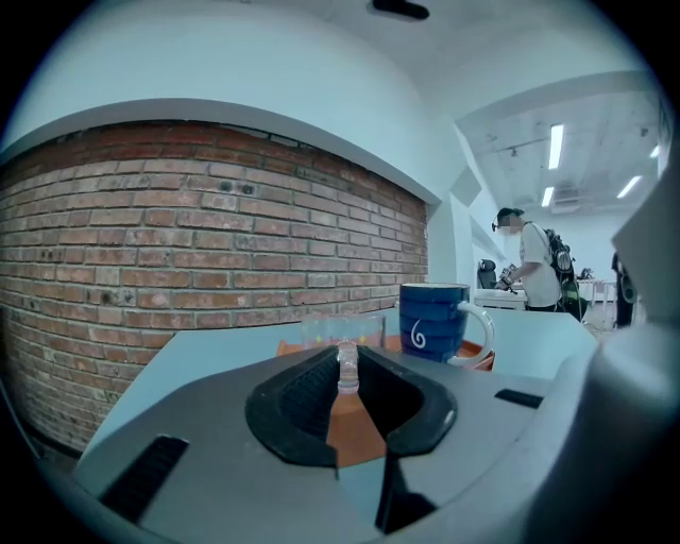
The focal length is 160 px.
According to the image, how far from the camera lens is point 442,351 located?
0.421 feet

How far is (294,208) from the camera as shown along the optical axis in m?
0.530

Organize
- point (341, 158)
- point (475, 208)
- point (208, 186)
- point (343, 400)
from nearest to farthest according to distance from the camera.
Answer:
point (343, 400) < point (208, 186) < point (341, 158) < point (475, 208)

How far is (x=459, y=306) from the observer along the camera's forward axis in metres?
0.123

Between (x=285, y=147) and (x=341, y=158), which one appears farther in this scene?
(x=341, y=158)

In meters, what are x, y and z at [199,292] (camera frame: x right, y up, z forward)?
(-0.408, -0.063, 0.365)

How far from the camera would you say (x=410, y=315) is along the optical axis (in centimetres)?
14.6

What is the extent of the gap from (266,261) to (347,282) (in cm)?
31.9

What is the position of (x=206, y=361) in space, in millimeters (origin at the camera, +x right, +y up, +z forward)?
(-260, -174, 227)

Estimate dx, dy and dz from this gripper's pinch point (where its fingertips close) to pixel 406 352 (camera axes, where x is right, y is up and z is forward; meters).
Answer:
(0.059, -0.033, 0.043)

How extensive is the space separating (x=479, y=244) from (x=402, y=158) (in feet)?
7.294

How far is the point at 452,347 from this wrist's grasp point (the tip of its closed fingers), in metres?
0.101

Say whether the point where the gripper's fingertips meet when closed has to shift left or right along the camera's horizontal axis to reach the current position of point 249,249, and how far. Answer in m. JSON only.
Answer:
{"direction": "left", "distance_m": 0.294}

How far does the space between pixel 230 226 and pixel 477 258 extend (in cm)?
260.8

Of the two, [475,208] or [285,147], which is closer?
[285,147]

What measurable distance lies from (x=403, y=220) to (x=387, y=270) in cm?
32.4

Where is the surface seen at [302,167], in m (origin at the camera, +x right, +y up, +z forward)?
(-0.155, 0.396, 0.543)

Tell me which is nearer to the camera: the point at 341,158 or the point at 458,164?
the point at 341,158

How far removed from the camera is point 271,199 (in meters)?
0.485

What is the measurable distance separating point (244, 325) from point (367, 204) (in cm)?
69.1

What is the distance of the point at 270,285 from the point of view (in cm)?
48.2

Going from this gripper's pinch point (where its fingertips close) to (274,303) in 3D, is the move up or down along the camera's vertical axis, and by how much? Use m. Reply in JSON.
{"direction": "down", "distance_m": 0.051}

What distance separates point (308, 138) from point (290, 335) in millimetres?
662

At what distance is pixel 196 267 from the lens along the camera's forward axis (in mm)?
362

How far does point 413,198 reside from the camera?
0.937 metres

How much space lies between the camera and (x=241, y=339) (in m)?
0.354

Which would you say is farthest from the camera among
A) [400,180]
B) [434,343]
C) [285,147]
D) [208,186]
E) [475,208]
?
[475,208]
